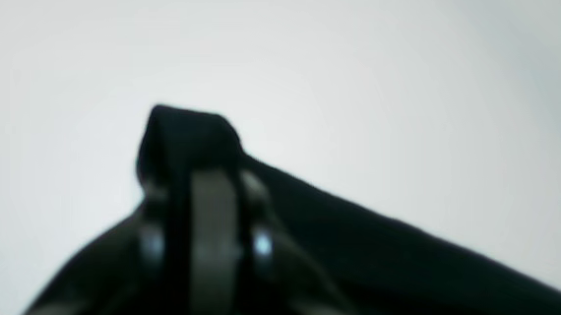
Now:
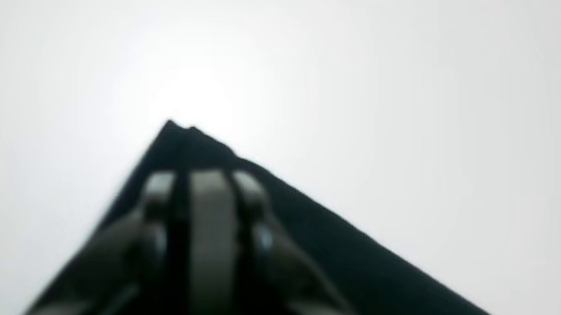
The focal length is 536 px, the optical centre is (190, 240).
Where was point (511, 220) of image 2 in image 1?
out of view
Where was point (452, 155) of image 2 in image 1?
out of view
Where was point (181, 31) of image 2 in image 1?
out of view
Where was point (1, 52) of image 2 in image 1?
out of view
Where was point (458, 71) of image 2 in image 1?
out of view
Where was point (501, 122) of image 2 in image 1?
out of view
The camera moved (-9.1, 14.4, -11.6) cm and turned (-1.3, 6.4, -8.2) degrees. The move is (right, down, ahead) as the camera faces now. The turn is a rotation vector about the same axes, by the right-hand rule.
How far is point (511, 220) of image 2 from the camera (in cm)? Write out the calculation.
Match in image 1: out of view, so can't triangulate
Depth by eye ~ 20.9 cm
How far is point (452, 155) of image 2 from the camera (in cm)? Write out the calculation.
Match in image 1: out of view, so can't triangulate
Depth by eye ~ 20.8 cm
